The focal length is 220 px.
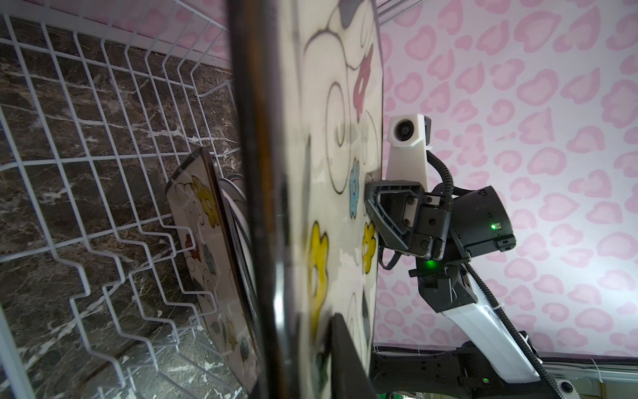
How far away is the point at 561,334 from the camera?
657 mm

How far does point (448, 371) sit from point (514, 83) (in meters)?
0.62

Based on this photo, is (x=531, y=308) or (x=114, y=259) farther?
(x=531, y=308)

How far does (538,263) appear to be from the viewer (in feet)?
2.07

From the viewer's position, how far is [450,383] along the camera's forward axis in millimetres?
411

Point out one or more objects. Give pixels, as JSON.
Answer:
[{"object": "plate", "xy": [311, 173]}]

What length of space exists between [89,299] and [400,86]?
741 millimetres

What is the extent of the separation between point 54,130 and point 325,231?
34.0cm

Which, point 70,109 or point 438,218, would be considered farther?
point 70,109

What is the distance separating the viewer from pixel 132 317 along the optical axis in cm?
27.6

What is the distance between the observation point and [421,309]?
0.80m

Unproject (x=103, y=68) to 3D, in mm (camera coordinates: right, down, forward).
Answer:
(-280, -164, 300)

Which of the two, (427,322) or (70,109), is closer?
(70,109)

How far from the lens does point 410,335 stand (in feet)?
2.78

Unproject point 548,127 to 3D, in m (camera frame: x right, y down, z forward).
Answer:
(0.573, -0.162, 0.540)

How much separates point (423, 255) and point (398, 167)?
96 mm

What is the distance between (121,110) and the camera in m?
0.31

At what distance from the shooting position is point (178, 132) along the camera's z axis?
0.38m
